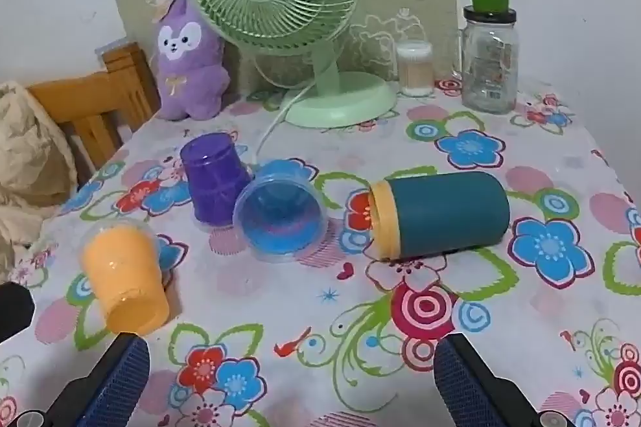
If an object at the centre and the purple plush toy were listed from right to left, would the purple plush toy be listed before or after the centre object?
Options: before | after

after

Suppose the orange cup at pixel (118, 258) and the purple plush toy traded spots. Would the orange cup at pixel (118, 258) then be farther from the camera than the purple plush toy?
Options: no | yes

yes

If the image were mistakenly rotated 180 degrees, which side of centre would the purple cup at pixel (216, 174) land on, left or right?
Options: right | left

right

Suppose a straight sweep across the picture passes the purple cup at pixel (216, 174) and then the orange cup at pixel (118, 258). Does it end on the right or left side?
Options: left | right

left

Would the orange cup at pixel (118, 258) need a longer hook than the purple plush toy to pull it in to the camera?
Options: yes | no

no

